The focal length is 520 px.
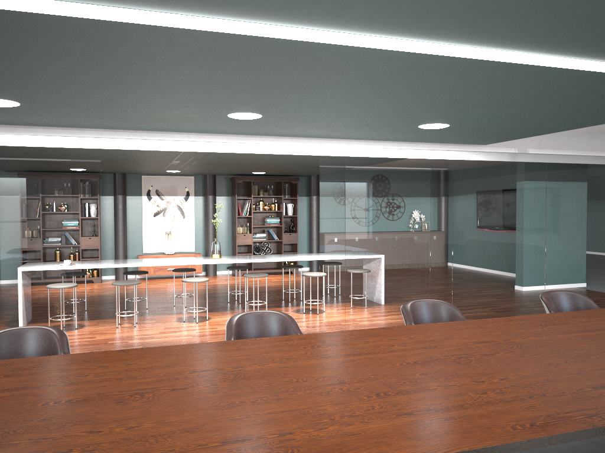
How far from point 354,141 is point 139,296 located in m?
4.63

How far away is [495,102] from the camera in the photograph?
3373 mm

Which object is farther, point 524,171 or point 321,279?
point 524,171

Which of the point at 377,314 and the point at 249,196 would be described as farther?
the point at 249,196

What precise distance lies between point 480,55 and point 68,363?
86.7 inches

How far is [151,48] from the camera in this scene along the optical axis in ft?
7.23

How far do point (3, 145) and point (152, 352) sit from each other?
2.89 metres

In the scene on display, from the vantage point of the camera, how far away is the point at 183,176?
10482 mm

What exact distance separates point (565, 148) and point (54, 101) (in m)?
5.36

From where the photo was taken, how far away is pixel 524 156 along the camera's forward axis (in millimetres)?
5959

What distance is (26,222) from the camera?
172 inches

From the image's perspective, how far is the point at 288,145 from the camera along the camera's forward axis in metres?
5.06

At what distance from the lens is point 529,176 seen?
19.7 feet

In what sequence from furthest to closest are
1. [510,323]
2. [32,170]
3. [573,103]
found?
[32,170]
[573,103]
[510,323]

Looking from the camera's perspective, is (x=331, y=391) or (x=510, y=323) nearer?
(x=331, y=391)

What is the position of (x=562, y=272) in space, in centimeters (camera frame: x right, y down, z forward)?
(308, 55, 621)

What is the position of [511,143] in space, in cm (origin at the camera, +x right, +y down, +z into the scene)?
(232, -92, 581)

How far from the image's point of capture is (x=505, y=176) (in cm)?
591

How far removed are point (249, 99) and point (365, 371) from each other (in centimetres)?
189

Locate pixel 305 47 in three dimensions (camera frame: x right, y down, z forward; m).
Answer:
(0.01, -0.75, 2.19)

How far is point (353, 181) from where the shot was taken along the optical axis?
209 inches

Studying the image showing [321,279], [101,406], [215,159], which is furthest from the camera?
[215,159]

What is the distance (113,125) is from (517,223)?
442 centimetres
